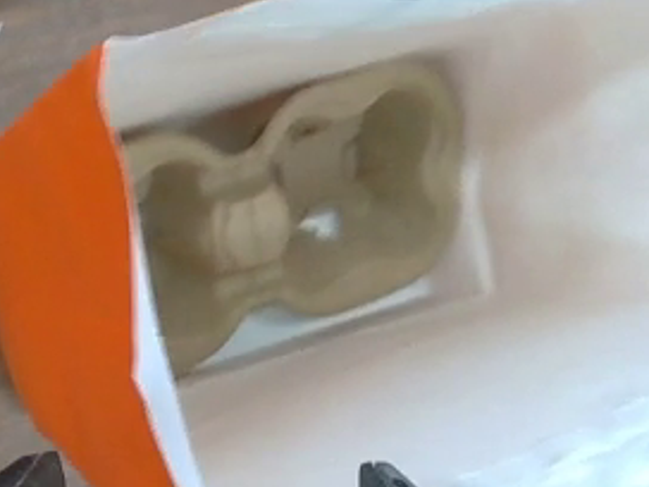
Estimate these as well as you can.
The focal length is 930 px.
Pixel column 476, row 368 and pixel column 161, row 426 differ in depth, and the closer of them is pixel column 161, row 426.
The estimated depth of pixel column 268, row 375 from the camera is 0.403 m.
Along the camera's viewing axis, pixel column 492, row 466 is 0.252 m out.
When pixel column 180, row 20 and pixel column 571, row 323 are compared by distance to the camera, the closer is pixel column 571, row 323.
Pixel column 418, row 328 has a depth from the camera of 0.417 m.
